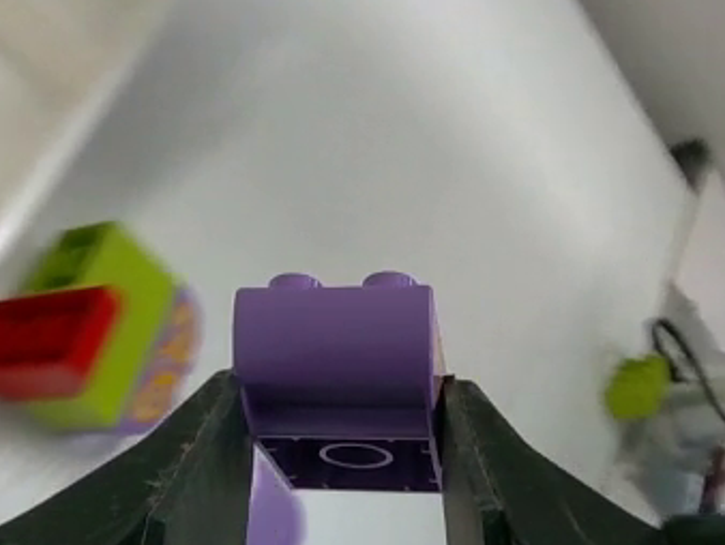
Input: What's the camera's distance to the surface at 176,16?
1) 408mm
2) 201mm
Output: 1
Input: What is the depth value of the surface at 520,228?
1) 563mm
2) 60mm
3) 266mm
4) 126mm
Output: 1
Input: Compute the depth of the surface at 395,541 in camera coordinates.
1) 887mm
2) 601mm
3) 1310mm
4) 407mm
Output: 4
Input: What's the depth to the surface at 565,436?
1) 303mm
2) 530mm
Output: 2
Input: From where this photo was taken, how far away is the surface at 202,361?
1) 358mm
2) 557mm
3) 868mm
Output: 1
